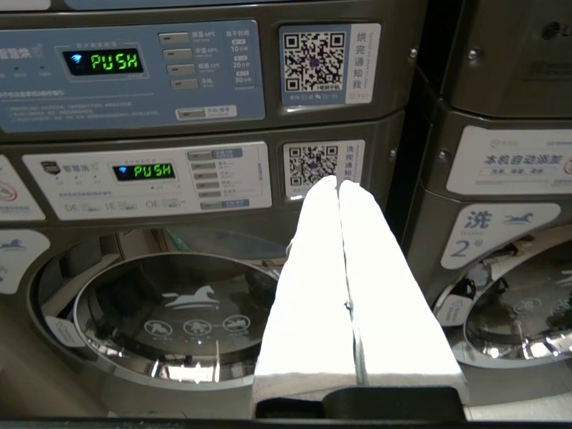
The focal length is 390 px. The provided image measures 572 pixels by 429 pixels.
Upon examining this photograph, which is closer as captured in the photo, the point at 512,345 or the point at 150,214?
the point at 150,214

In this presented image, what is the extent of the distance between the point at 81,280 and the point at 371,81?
21.92 inches

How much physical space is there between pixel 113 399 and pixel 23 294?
468 mm

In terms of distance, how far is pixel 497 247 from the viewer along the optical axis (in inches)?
24.63

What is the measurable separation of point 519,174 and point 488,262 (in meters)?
0.205

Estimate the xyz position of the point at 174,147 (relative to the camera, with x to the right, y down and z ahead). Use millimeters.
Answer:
(-130, -78, 464)

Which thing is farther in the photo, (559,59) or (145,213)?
(145,213)

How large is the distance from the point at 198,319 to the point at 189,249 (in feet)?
0.701

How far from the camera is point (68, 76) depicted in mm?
398

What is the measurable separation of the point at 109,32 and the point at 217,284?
0.438 meters

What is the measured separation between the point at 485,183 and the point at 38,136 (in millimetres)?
563

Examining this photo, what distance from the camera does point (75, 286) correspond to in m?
0.675

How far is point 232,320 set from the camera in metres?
0.771

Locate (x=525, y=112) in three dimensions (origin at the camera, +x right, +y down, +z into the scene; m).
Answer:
(0.286, -0.122, 0.453)

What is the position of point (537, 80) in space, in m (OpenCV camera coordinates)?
(0.281, -0.150, 0.424)

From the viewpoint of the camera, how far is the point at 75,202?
519 millimetres

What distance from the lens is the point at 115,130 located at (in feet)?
1.458

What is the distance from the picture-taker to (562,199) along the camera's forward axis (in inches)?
21.73

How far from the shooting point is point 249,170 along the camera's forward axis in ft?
1.626

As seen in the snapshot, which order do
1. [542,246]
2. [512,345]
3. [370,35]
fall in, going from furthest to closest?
1. [512,345]
2. [542,246]
3. [370,35]

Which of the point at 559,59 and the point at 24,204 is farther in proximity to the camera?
the point at 24,204

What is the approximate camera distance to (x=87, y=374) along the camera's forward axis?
0.917 m

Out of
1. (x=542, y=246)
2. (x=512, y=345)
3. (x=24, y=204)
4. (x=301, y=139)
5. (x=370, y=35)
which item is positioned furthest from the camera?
(x=512, y=345)
